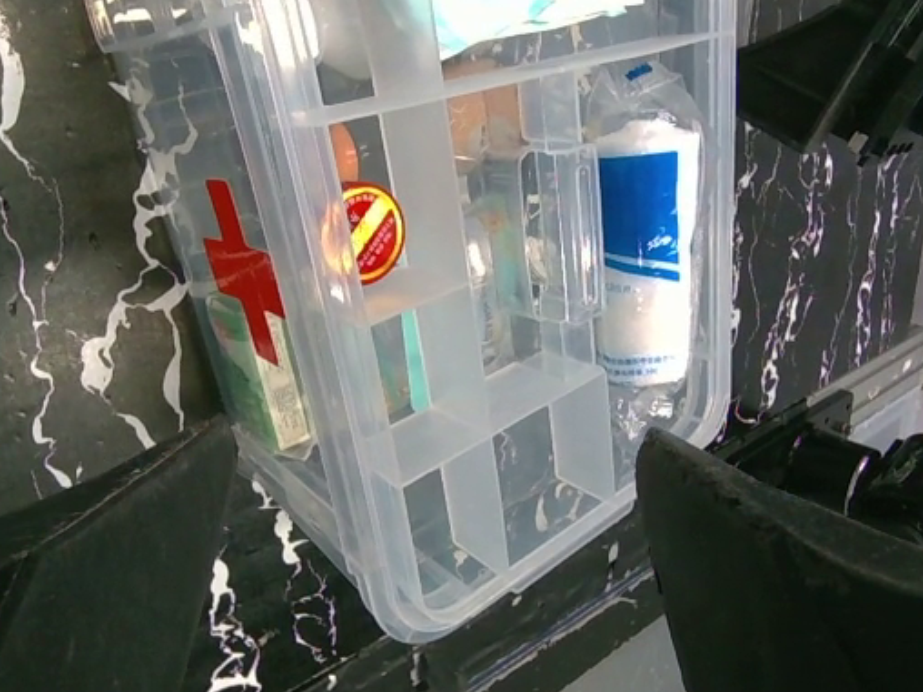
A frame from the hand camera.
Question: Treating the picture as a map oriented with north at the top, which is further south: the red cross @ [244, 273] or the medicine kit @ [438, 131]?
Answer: The red cross

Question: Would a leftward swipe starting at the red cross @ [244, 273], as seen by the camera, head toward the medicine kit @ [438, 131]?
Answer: No

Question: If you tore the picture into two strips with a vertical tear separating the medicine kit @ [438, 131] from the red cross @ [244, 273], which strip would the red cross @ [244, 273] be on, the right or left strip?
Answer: Left

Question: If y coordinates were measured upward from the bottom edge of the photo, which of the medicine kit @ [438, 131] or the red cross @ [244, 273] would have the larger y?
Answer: The medicine kit

